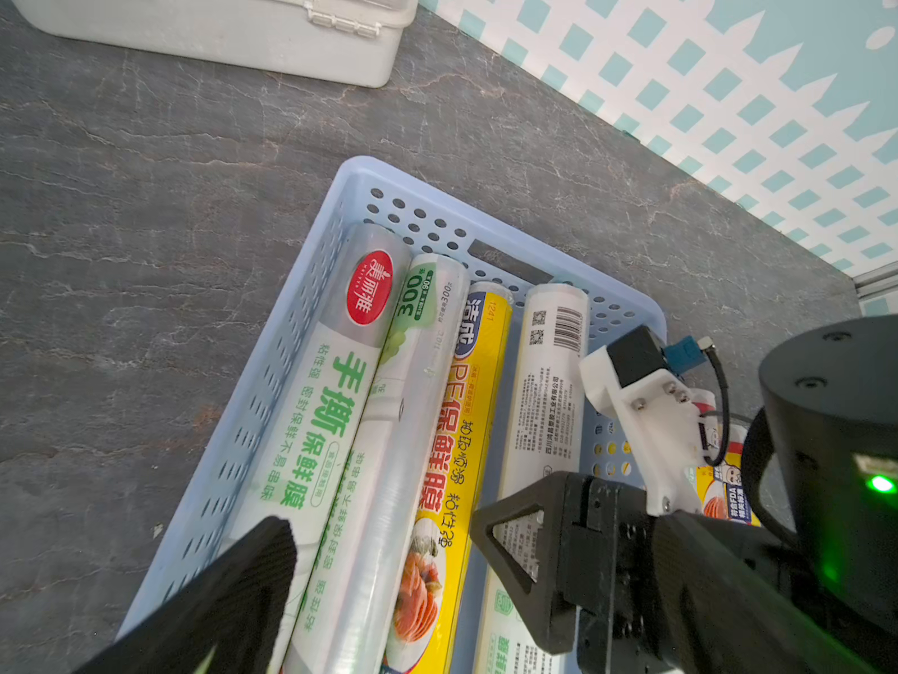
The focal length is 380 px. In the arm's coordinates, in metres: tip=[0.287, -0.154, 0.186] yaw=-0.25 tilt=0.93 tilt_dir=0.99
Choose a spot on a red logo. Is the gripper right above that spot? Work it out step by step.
Red logo: at (371, 279)
Where the gripper would land: (372, 516)
Gap right in the picture ~ -0.014 m
Gap up in the picture ~ 0.131 m
Picture right, in the arm's axes = (cos(yaw), sin(yaw)) = (cos(-0.25), sin(-0.25)) = (0.969, -0.247)
Picture up, in the arm's axes = (-sin(yaw), cos(yaw)) = (0.247, 0.969)
Move = gap right * picture right + gap up * picture up = -0.014 * (0.969, -0.247) + 0.131 * (0.247, 0.969) = (0.019, 0.130) m
Target = tip + move = (0.287, -0.154) + (0.019, 0.130) = (0.306, -0.024) m
Distance to move = sqrt(0.019**2 + 0.130**2) = 0.131 m
Lined up (within 0.02 m)? 0.131 >= 0.02, so no
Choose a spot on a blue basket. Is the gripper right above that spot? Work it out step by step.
Blue basket: at (375, 192)
Where the gripper would land: (372, 516)
Gap right in the picture ~ -0.020 m
Gap up in the picture ~ 0.179 m
Picture right, in the arm's axes = (cos(yaw), sin(yaw)) = (cos(-0.25), sin(-0.25)) = (0.969, -0.247)
Picture up, in the arm's axes = (-sin(yaw), cos(yaw)) = (0.247, 0.969)
Move = gap right * picture right + gap up * picture up = -0.020 * (0.969, -0.247) + 0.179 * (0.247, 0.969) = (0.025, 0.178) m
Target = tip + move = (0.287, -0.154) + (0.025, 0.178) = (0.312, 0.024) m
Distance to move = sqrt(0.025**2 + 0.178**2) = 0.180 m
Lined up (within 0.02 m)? 0.180 >= 0.02, so no
